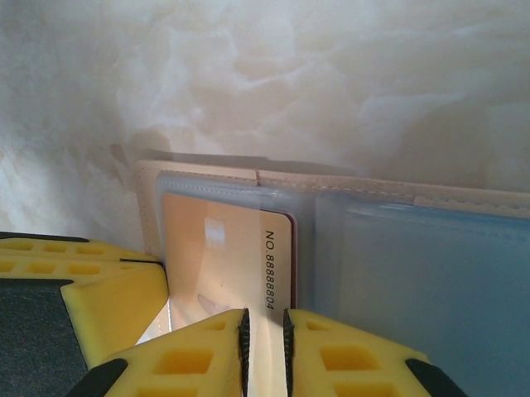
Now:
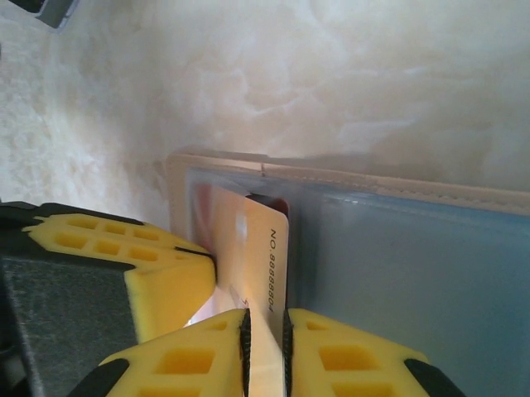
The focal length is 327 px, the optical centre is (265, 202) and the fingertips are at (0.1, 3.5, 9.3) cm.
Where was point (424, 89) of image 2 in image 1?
[479, 54]
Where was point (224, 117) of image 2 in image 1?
[203, 90]
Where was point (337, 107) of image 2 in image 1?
[360, 78]
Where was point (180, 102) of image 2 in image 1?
[144, 70]
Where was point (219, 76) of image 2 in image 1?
[196, 37]
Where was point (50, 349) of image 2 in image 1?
out of view
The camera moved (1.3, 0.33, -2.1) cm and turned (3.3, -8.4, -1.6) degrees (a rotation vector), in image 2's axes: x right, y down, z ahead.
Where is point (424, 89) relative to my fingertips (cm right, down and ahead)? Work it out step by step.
Match in image 1: (479, 54)
Lens distortion: small
Without the rotation = (479, 54) rotated by (-3.3, 8.4, 1.6) degrees = (553, 68)
Shift in x = 553 − 424 = 129 px
Pixels from centre = 553 − 265 = 288 px
Depth = (focal length × move right − pixels from centre × move ahead) ÷ shift = (327 × 1.3 − 288 × (-2.1)) ÷ 129 = (425.1 − (-604.8)) ÷ 129 = 1029.9 ÷ 129 = 8.0 cm
Right of the camera = (x − centre x) × depth ÷ focal length = (424 − 265) × 8.0 ÷ 327 = 3.9 cm
Down from the camera = (y − centre y) × depth ÷ focal length = (89 − 202) × 8.0 ÷ 327 = -2.8 cm
From the fingertips = (right, down, depth) − fingertips = (3.9, -2.8, 8.0) − (0.1, 3.5, 9.3) = (3.8, -6.3, -1.3) cm
Would the fingertips close on that exact spot? no
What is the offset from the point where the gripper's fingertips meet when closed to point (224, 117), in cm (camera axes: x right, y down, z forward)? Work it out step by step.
Match in image 1: (203, 90)
Lens distortion: small
Without the rotation = (203, 90) rotated by (-3.3, 8.4, 1.6) degrees = (255, 111)
Shift in x = 255 − 224 = 31 px
Pixels from centre = 255 − 265 = -10 px
Depth = (focal length × move right − pixels from centre × move ahead) ÷ shift = (327 × 1.3 − (-10) × (-2.1)) ÷ 31 = (425.1 − 21) ÷ 31 = 404.1 ÷ 31 = 13.0 cm
Right of the camera = (x − centre x) × depth ÷ focal length = (224 − 265) × 13.0 ÷ 327 = -1.6 cm
Down from the camera = (y − centre y) × depth ÷ focal length = (117 − 202) × 13.0 ÷ 327 = -3.4 cm
From the fingertips = (right, down, depth) − fingertips = (-1.6, -3.4, 13.0) − (0.1, 3.5, 9.3) = (-1.7, -6.9, 3.7) cm
Would the fingertips close on that exact spot? no
